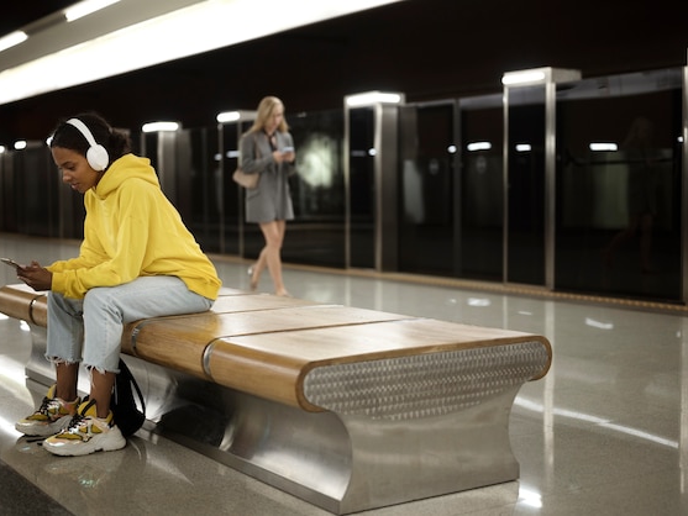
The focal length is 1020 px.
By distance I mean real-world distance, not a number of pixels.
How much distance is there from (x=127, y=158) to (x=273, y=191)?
546cm

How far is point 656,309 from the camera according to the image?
897 centimetres

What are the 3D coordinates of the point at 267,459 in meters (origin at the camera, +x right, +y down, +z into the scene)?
(-0.29, 0.78, 3.94)

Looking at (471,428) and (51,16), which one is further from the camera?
(51,16)

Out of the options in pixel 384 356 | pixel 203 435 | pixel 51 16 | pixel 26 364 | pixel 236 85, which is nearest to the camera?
pixel 384 356

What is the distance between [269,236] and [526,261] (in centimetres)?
271

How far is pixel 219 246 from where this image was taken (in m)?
17.6

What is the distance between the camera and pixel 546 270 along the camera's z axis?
34.2 ft

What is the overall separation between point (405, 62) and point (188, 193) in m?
7.21

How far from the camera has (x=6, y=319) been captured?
862 cm

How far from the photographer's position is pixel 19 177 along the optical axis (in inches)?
1034

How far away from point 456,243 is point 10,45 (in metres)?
6.16

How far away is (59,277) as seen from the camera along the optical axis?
4.45 meters

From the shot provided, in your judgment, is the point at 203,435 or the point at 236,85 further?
the point at 236,85

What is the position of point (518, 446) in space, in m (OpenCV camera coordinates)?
(0.75, 0.81, 4.41)

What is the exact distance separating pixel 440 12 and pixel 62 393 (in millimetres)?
8216

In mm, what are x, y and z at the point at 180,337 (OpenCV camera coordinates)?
(-653, 319, 4096)

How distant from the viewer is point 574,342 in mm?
7167

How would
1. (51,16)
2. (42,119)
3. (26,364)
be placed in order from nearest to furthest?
1. (26,364)
2. (51,16)
3. (42,119)

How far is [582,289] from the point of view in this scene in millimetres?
10280

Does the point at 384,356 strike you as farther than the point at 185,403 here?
No

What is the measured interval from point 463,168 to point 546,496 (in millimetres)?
9334

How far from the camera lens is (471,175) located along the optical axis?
1266cm
